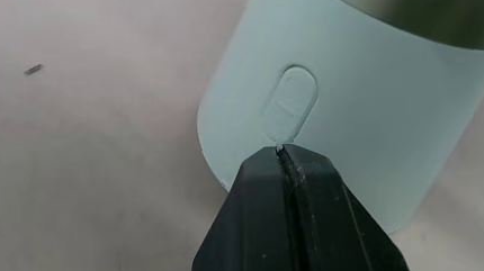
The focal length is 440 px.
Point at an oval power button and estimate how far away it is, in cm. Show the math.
Position in the image: (289, 99)
Opposite edges: (271, 139), (307, 70)
Size in the image = √((307 - 271)² + (139 - 70)²) = 78 px
Physical size ≈ 1.9 cm
Depth = focal length × physical size / size in the image = 440 × 1.9 / 78 = 10.7 cm
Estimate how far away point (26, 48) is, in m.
0.160
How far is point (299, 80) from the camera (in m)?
0.101
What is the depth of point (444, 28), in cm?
9.3
